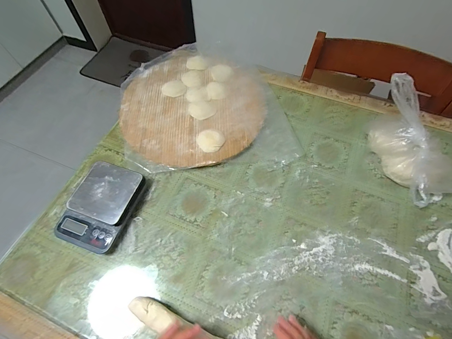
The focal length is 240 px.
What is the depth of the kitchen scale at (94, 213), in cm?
52.1
